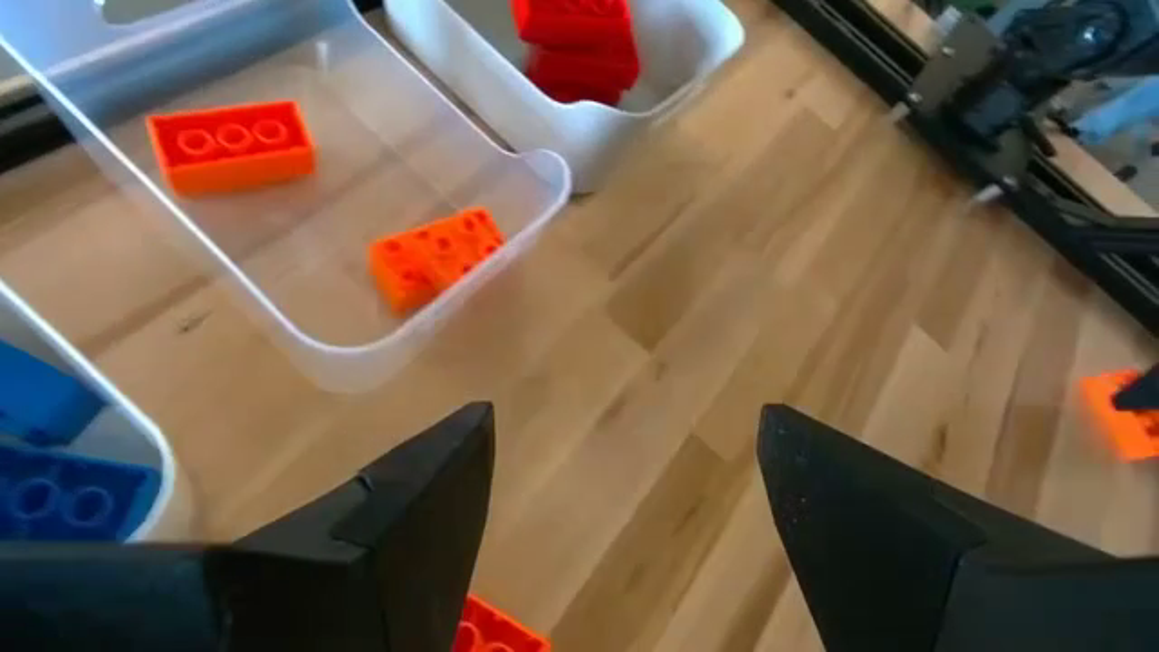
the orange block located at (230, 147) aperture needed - 40 mm
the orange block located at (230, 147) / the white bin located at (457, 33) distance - 132 mm
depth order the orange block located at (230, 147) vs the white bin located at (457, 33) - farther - the white bin
